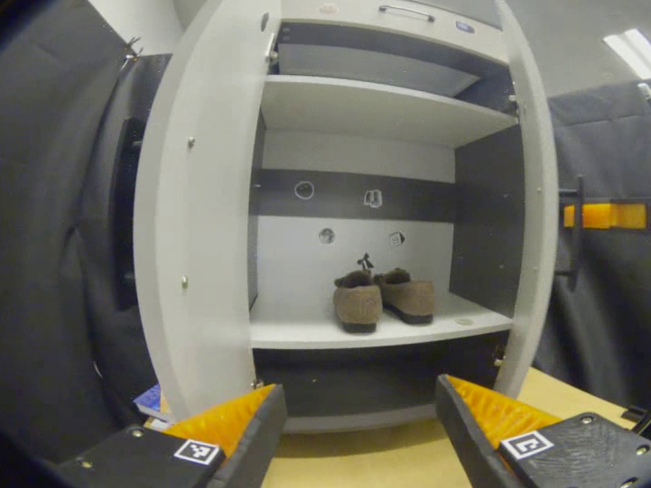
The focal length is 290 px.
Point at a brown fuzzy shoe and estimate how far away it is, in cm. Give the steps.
Pixel: (358, 293)
Edges: (333, 301), (381, 301)
Span in the image = 381 - 333 = 48 px
True span ≈ 8.0 cm
Depth = focal length * true span / span in the image = 290 * 8.0 / 48 = 48.3 cm
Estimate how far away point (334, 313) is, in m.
0.561
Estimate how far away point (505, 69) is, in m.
0.457
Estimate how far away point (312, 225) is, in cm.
65.9
